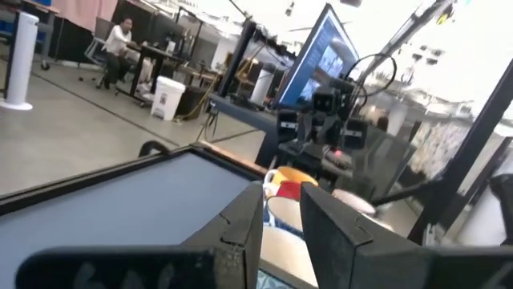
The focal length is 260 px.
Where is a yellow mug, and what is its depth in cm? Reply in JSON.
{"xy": [280, 175], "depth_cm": 49.3}
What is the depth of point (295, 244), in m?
0.287
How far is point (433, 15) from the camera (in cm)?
244.0
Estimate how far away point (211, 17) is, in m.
4.148
